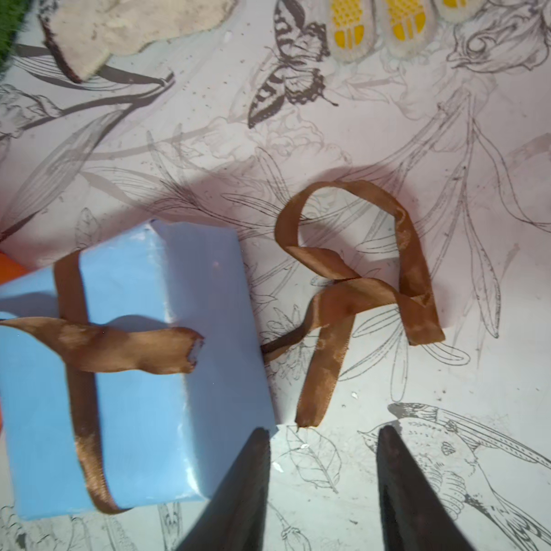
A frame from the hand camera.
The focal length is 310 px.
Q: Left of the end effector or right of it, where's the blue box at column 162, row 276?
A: Left.
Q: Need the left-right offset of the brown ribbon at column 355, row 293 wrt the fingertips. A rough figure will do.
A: 2 cm to the right.
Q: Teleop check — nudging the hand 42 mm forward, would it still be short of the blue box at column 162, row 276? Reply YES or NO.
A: YES.
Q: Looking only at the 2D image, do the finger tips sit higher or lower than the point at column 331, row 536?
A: Higher.
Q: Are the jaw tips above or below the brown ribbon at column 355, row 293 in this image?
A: Below.
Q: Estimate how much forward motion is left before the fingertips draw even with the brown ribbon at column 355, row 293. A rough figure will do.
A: 11 cm.
